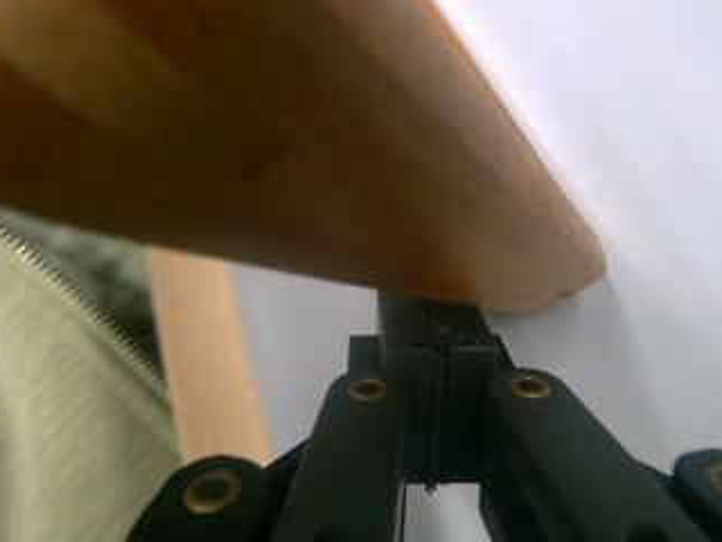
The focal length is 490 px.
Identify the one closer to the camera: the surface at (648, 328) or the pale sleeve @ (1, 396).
The surface at (648, 328)
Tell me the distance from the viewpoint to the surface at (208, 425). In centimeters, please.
13.6 centimetres
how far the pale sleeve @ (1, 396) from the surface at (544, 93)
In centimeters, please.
19.3 centimetres
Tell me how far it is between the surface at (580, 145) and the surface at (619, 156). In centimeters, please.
1.1 centimetres
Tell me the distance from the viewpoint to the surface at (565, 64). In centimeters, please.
14.6 centimetres
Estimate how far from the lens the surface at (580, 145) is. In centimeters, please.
13.7 centimetres
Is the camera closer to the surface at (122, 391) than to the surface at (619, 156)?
No
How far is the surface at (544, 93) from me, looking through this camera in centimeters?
14.4 centimetres
